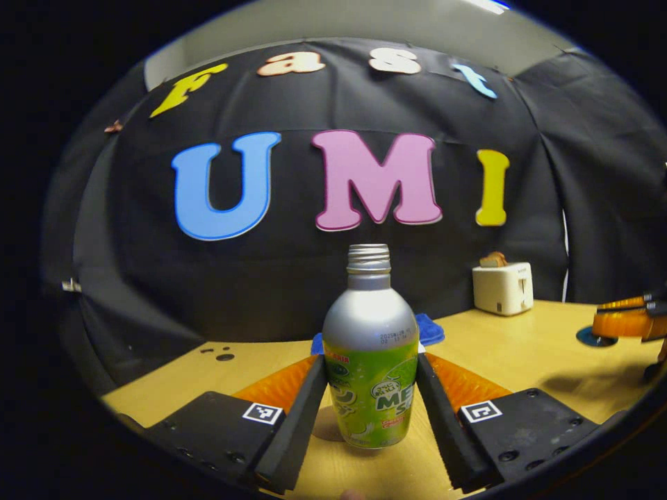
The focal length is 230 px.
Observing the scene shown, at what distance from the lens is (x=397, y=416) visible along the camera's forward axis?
101mm

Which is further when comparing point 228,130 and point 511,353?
point 228,130

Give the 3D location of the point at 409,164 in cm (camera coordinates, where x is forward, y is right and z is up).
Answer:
(53.1, 19.5, 26.2)

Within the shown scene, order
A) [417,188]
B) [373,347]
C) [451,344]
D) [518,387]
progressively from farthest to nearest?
[417,188]
[451,344]
[518,387]
[373,347]

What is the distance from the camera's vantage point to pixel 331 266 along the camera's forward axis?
1.793ft

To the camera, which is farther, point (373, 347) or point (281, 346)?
point (281, 346)

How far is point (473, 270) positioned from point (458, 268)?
0.208ft

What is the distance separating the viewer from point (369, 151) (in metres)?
0.522

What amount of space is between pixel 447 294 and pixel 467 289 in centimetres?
8.0

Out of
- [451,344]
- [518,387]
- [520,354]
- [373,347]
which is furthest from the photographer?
[451,344]

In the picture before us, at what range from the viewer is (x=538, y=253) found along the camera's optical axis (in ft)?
1.654

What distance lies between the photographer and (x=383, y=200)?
20.93 inches

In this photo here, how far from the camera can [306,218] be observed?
0.525m

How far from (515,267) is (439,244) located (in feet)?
0.777

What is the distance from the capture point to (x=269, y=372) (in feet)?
1.241

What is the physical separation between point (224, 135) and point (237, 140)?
0.065 metres

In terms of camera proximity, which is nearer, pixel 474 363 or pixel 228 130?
pixel 474 363

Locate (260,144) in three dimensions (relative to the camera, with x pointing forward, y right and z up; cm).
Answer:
(50.4, -20.4, 31.0)

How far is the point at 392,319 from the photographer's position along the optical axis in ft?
0.331

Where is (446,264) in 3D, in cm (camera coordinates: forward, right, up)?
(58.2, 32.5, -4.7)

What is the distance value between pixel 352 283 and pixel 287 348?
49.9cm

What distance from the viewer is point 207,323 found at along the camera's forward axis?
54.0 cm
